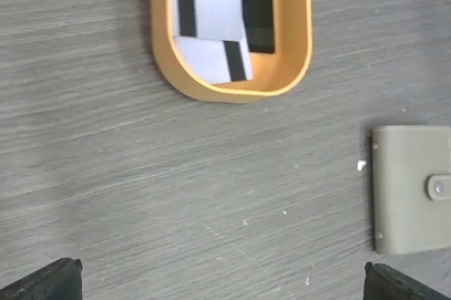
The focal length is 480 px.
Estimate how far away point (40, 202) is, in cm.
29.2
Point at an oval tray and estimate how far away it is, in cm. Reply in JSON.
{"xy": [231, 93], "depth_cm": 30.9}
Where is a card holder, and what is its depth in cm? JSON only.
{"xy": [413, 189], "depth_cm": 39.2}
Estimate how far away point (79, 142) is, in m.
0.301
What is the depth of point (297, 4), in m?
0.331
